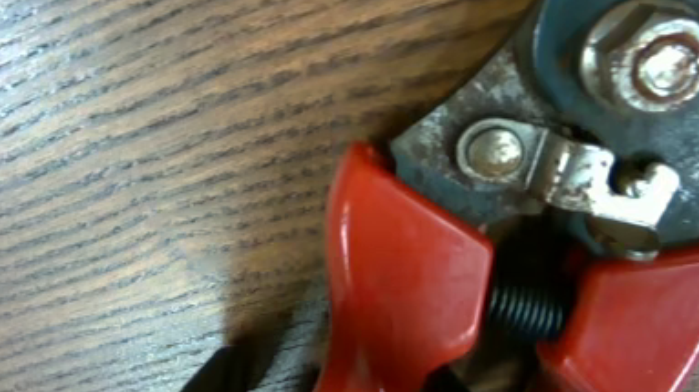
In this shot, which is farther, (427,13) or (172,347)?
(172,347)

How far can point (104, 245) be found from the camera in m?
0.09

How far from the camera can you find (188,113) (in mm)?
78

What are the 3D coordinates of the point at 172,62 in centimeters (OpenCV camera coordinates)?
(-2.3, -1.7, 7.5)

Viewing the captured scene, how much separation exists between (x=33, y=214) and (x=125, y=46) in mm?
30

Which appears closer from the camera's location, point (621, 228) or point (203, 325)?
point (621, 228)

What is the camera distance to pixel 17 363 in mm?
99

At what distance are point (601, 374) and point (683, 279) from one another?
0.02m

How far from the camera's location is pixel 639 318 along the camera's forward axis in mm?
76

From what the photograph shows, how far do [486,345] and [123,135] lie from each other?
0.06 metres

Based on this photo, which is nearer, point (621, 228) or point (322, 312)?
point (621, 228)

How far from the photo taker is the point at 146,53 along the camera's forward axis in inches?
2.95

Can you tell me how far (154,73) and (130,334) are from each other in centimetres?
4.4

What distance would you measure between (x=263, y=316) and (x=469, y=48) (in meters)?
0.05

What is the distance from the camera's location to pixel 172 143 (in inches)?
3.14

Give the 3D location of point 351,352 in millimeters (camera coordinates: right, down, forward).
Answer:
(0, 21, 80)

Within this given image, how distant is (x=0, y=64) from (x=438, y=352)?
6.9 cm

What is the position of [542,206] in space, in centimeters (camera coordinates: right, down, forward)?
(2.4, 0.1, 7.6)

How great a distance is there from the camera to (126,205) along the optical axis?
0.09m

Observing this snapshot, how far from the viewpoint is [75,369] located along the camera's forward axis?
3.91 inches

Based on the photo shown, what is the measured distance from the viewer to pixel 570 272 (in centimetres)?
7.8
